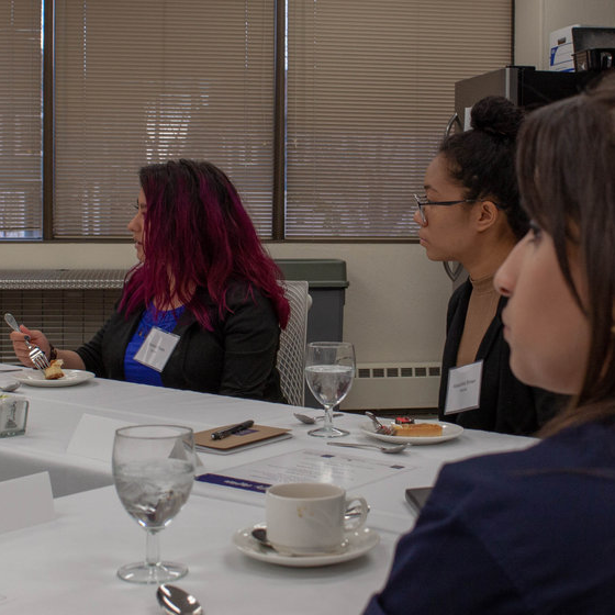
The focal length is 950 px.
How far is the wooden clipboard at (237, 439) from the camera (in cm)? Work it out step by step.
Edge pixels: (194, 438), (291, 431)
Actual size ≈ 15.8 cm
Apparent size = sqrt((291 - 194)^2 + (438 - 431)^2) = 97 px
Depth = focal length * actual size / apparent size = 950 * 15.8 / 97 = 154.7 cm
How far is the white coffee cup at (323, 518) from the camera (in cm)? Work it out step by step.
Edge pixels: (265, 517), (368, 517)
Actual size ≈ 10.2 cm
Apparent size = 368 - 265 = 103 px
Depth = focal length * actual size / apparent size = 950 * 10.2 / 103 = 94.1 cm
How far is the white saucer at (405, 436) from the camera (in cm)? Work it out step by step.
Edge pixels: (364, 435), (463, 431)
Actual size ≈ 16.3 cm
Apparent size = sqrt((463 - 364)^2 + (435 - 431)^2) = 99 px
Depth = focal length * actual size / apparent size = 950 * 16.3 / 99 = 156.4 cm
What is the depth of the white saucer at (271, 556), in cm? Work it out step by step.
Edge pixels: (233, 540), (378, 545)
Actual size ≈ 14.7 cm
Apparent size = sqrt((378 - 233)^2 + (545 - 540)^2) = 145 px
Depth = focal length * actual size / apparent size = 950 * 14.7 / 145 = 96.3 cm
